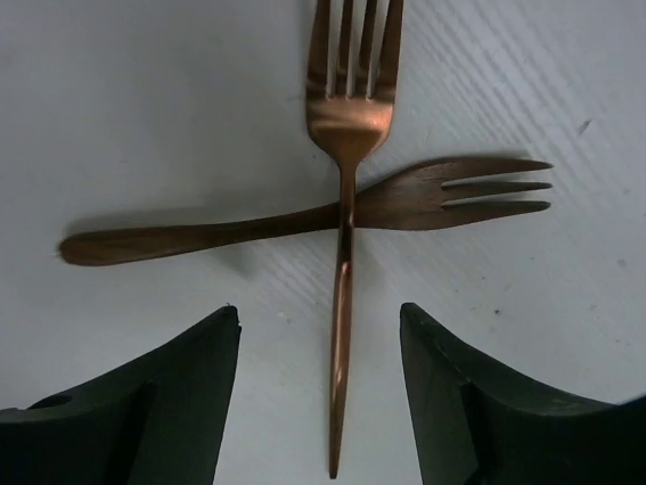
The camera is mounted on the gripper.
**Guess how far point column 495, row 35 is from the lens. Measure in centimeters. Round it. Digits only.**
13

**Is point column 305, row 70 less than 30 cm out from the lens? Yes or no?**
Yes.

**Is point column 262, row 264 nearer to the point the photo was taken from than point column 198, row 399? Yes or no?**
No.

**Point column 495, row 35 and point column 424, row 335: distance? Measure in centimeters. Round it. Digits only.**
9

